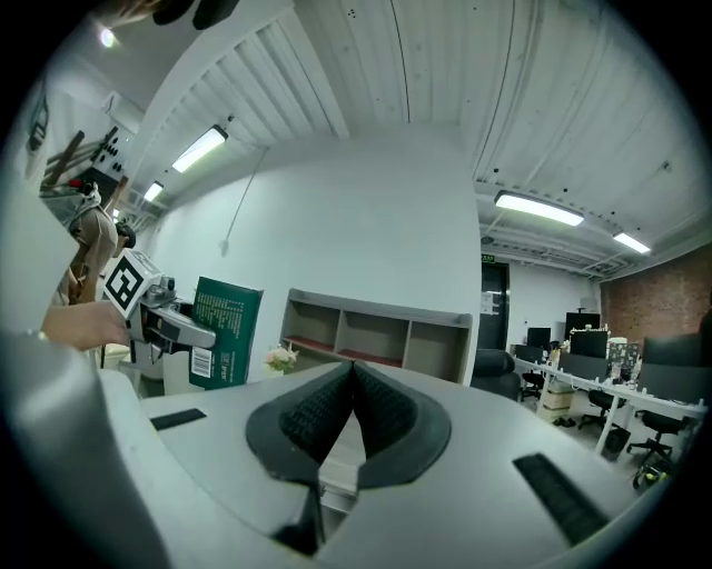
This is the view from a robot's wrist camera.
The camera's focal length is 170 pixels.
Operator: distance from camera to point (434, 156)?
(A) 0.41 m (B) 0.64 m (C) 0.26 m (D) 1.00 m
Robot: D
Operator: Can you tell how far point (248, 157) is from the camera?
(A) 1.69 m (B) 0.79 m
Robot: A
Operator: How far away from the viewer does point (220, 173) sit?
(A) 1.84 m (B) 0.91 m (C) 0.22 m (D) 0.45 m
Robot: A
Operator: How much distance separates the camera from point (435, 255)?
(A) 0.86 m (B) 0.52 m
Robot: A
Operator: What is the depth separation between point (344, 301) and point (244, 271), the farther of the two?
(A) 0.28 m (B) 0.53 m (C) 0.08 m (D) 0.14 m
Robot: A
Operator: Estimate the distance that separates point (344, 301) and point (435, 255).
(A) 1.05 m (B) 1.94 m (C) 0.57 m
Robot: C
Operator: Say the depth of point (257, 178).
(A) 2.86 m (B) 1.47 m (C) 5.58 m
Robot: B
